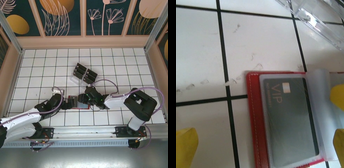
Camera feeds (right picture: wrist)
Measured from the fingertips, the dark credit card seen at [290, 119] is 56 millimetres away.
